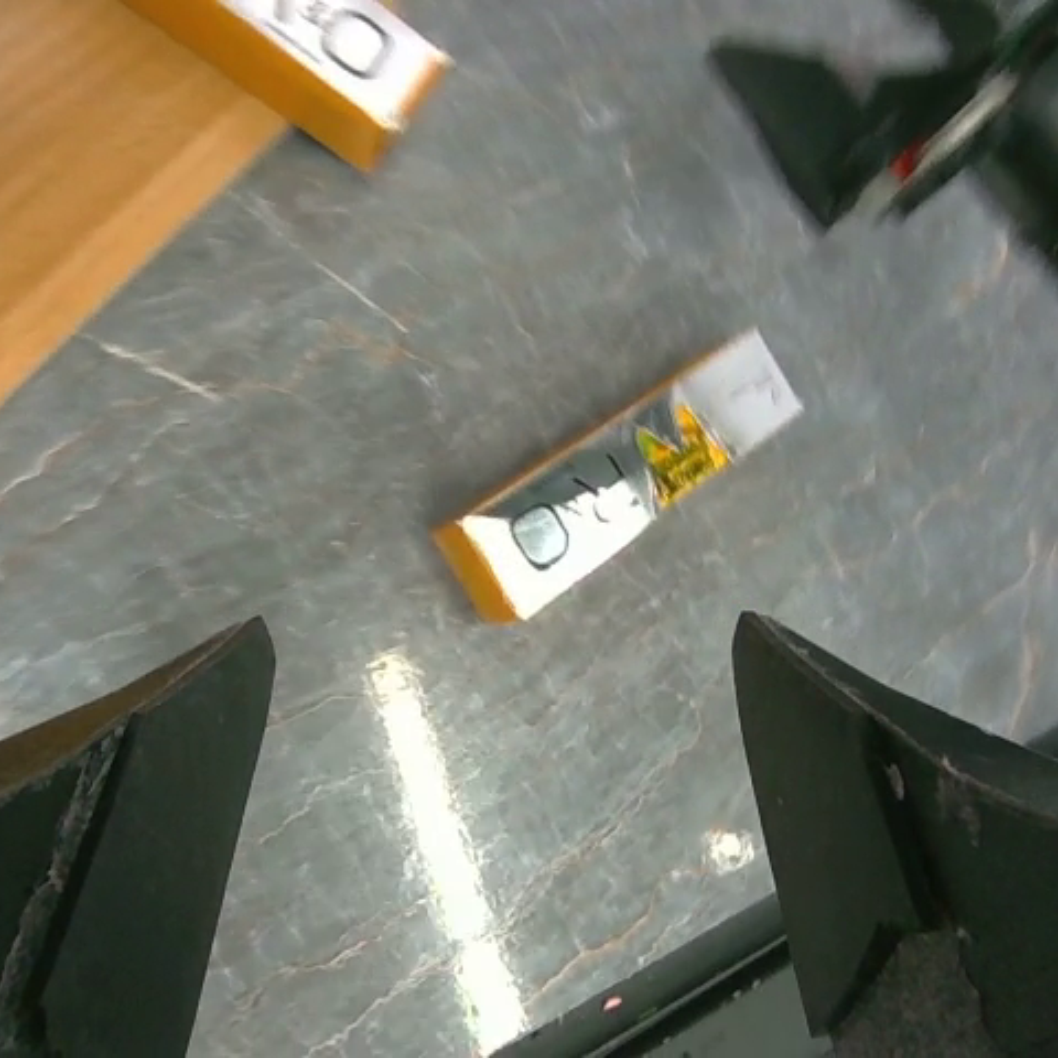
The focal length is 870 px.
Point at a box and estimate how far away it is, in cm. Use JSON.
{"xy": [554, 523], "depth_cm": 35.4}
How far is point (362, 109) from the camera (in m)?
0.336
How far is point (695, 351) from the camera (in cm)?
45.1
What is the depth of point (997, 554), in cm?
52.3
